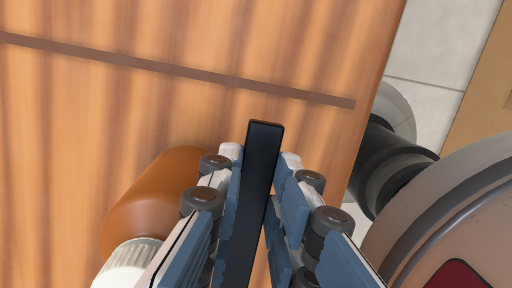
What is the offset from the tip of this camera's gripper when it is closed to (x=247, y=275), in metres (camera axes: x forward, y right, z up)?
(0.030, -0.005, -0.054)

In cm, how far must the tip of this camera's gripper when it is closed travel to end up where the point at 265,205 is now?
1.7

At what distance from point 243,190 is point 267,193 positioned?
1.4cm

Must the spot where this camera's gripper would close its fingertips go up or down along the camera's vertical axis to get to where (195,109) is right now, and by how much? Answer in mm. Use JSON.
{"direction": "up", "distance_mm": 59}

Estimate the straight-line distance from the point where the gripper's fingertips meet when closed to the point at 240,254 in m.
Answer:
0.046

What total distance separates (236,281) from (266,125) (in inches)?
4.11

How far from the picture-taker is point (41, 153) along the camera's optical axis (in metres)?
0.239

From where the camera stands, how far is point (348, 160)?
0.822 feet

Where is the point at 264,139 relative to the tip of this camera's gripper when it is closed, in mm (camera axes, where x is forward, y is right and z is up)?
(3, 5, 33)

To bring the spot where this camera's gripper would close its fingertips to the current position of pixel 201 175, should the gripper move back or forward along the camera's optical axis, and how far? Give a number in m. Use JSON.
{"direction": "back", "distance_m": 0.024}

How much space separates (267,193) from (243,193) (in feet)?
0.045

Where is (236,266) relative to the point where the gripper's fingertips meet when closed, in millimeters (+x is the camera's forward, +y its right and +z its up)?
(28, -11, -47)

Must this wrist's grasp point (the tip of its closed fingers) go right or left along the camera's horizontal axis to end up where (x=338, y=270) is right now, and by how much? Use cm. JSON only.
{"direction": "right", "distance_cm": 2.5}

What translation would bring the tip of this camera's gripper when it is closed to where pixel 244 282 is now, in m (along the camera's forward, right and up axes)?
(0.032, -0.007, -0.059)

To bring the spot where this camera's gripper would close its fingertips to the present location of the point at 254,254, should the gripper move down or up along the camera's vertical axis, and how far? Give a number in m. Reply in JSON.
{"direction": "down", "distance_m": 0.038}

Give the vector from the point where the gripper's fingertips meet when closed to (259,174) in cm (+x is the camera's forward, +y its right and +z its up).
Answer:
(0.9, 0.3, 1.3)

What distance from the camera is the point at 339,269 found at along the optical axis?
8.0cm

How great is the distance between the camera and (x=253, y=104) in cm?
23.2

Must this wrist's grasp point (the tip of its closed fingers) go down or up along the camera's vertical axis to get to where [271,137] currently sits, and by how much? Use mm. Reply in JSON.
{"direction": "up", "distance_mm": 34}

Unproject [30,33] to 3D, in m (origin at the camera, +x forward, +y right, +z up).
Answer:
(0.210, -0.172, 0.084)
